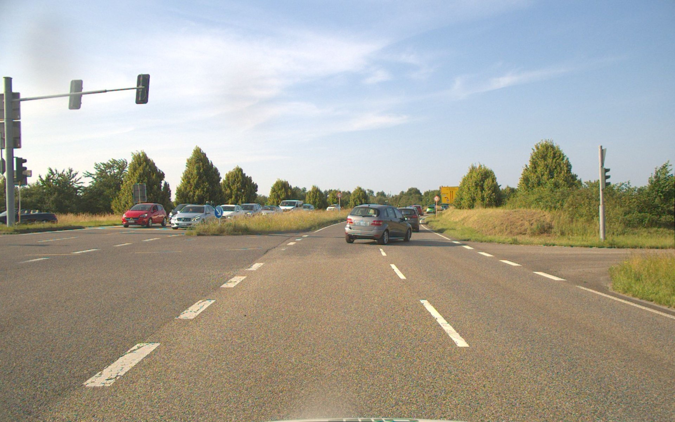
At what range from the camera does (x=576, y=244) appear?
24220mm

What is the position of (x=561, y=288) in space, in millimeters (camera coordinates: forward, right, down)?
(11235, 4328, 1533)

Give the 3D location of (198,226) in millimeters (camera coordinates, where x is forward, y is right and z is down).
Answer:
(27392, -7002, 855)

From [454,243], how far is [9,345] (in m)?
20.1

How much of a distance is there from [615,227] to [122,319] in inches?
1035

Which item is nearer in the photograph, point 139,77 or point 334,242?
point 334,242

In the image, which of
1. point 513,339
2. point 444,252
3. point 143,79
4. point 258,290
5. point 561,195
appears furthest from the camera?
point 561,195

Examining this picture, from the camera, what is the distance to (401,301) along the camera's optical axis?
30.5 ft

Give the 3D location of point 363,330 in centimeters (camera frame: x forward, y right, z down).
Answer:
(691, 25, 143)

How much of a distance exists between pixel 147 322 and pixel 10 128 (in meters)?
25.8

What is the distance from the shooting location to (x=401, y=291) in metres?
10.3

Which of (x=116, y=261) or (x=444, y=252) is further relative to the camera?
(x=444, y=252)

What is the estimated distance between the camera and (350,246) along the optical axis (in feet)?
71.7

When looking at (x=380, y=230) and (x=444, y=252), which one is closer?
(x=444, y=252)

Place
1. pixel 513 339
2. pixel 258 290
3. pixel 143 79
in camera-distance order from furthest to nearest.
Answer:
pixel 143 79
pixel 258 290
pixel 513 339

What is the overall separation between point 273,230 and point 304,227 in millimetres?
5142

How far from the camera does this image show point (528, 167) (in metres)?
47.0

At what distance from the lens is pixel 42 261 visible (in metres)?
15.1

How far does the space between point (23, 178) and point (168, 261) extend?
17.8 metres

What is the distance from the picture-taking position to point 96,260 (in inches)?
608

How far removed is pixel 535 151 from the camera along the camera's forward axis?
45938mm

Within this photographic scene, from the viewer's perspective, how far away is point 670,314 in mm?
8519

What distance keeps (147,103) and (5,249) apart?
1143 centimetres
